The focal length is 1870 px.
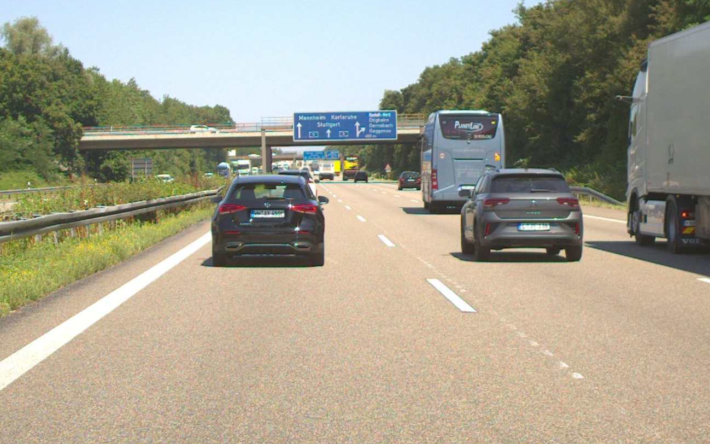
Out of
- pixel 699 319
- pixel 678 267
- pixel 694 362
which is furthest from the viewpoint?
pixel 678 267

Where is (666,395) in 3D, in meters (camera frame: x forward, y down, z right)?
(12.86, 1.17, 2.13)

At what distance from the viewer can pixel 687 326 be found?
1850cm

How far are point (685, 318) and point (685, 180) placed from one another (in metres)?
15.3

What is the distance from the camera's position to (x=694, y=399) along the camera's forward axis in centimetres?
1260

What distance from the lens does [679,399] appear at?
12623 mm

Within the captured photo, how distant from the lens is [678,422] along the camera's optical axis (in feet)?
37.2

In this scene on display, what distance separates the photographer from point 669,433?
11055 millimetres

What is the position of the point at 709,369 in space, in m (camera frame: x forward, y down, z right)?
(14.42, 1.13, 2.72)

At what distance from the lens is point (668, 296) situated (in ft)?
75.3

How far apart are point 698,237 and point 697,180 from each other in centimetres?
106

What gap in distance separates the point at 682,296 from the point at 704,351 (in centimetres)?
679

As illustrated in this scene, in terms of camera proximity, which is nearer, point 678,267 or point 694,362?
point 694,362

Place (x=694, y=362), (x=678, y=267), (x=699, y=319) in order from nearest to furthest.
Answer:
(x=694, y=362), (x=699, y=319), (x=678, y=267)

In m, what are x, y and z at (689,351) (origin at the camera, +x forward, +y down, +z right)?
(15.97, 1.09, 2.84)

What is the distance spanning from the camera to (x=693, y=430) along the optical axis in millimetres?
11207

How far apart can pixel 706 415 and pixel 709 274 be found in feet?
51.7

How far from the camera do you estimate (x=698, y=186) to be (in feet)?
109

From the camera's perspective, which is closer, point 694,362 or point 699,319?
point 694,362

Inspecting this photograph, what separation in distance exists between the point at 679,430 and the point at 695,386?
2.32 metres

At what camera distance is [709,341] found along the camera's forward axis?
663 inches

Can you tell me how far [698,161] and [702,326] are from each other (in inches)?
597
